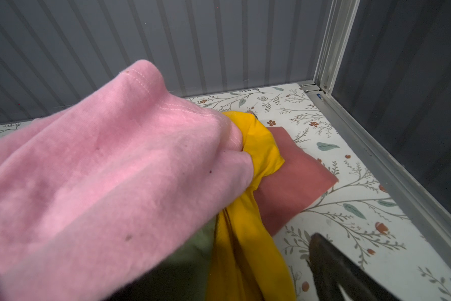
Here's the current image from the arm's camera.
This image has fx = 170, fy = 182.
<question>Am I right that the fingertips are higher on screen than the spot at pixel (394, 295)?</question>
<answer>yes</answer>
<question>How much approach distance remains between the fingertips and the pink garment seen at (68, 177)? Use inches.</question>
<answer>roughly 1.0 in</answer>
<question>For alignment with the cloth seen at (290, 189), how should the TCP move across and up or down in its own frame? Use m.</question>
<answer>right 0.083 m; down 0.053 m</answer>
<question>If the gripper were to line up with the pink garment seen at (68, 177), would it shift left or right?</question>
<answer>left</answer>
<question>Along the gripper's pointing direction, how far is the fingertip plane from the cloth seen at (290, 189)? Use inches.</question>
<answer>roughly 4.0 in</answer>
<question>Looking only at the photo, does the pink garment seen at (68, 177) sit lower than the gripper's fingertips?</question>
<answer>no</answer>
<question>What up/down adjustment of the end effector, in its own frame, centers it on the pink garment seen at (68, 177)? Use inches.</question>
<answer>up 0.9 in</answer>
